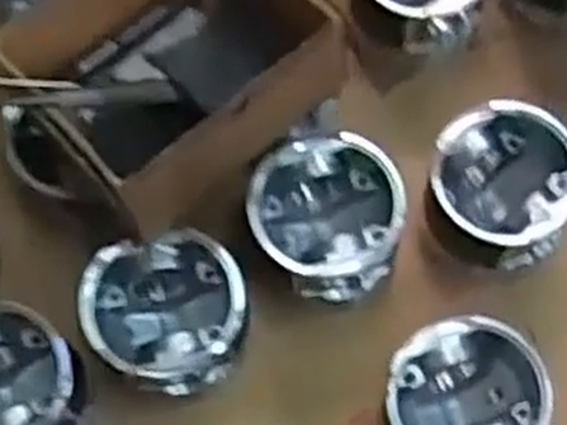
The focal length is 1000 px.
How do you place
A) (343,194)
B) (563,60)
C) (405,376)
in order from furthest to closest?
(563,60), (343,194), (405,376)

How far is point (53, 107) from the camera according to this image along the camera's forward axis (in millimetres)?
668

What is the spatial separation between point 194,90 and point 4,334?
227mm

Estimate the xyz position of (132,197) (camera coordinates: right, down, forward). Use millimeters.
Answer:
(-99, -10, 666)

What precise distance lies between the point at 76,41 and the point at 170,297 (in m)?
0.20

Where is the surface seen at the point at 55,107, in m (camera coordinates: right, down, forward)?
(-0.149, -0.068, 0.669)

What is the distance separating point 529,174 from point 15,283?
0.47m

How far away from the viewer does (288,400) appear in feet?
2.61

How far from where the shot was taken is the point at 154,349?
27.64 inches

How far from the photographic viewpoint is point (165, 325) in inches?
29.82

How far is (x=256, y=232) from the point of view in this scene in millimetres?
735

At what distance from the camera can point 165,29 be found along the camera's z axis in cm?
77.9

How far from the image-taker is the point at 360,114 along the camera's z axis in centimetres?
82.9

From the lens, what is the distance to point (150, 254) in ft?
2.43

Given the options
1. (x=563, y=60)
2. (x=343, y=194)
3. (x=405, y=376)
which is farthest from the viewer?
(x=563, y=60)

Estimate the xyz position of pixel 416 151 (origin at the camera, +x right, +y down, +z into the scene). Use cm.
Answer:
(11.1, -5.0, 83.4)

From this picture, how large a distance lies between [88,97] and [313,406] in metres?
0.30

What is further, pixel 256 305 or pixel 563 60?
pixel 563 60

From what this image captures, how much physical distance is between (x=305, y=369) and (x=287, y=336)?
30 millimetres

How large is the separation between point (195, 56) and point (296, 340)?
0.24 m

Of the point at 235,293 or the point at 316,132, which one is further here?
the point at 316,132

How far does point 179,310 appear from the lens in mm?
756

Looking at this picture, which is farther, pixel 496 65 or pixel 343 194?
pixel 496 65
